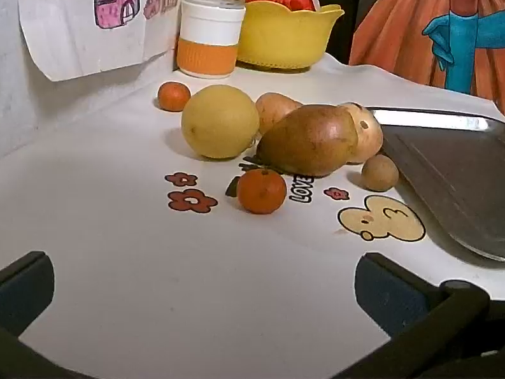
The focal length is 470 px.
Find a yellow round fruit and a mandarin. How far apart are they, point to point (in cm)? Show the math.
Yellow round fruit: pixel (220, 121), depth ≈ 33.4 cm
Mandarin: pixel (262, 190), depth ≈ 27.8 cm
Offset across the image ≈ 4.9 cm
Depth offset = 33.4 − 27.8 = 5.6 cm
Distance = √(offset across the image² + depth offset²) = √(4.9² + 5.6²) = 7.4 cm
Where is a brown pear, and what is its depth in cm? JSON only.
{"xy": [306, 140], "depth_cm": 32.4}
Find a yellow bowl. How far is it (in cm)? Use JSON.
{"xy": [286, 37], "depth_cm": 63.6}
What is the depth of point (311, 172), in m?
0.335
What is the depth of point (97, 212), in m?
0.263
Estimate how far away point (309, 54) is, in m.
0.671
